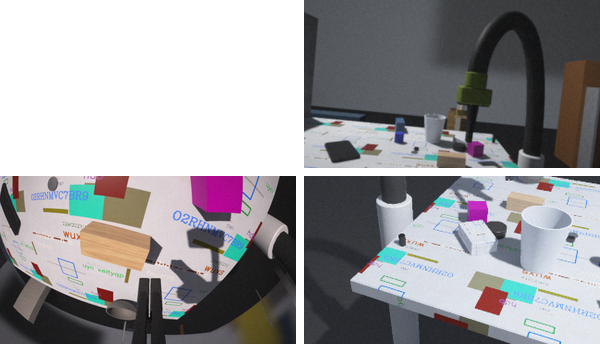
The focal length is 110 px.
**camera to the cube at x=218, y=193 distance pls**
Estimated at 6.9 centimeters.

**Please report the distance between the lens and the block at x=115, y=245.**
Close to 12.0 centimeters.

**From this vantage point, how far off is the bowl at x=121, y=311?**
29.1 centimeters or so.

**Pick the farther one: the coin at x=53, y=184 or the spot at x=168, y=280.**
Farther: the spot at x=168, y=280

**What's the camera depth reading for the spot at x=200, y=253?**
About 16.3 centimeters.

**How distant is the cube at x=218, y=193 from the bowl at x=121, y=311?**
Looks like 33.7 centimeters.

**Give me the direct distance from the block at x=115, y=245 to the coin at x=53, y=184.**
Looks like 14.7 centimeters.

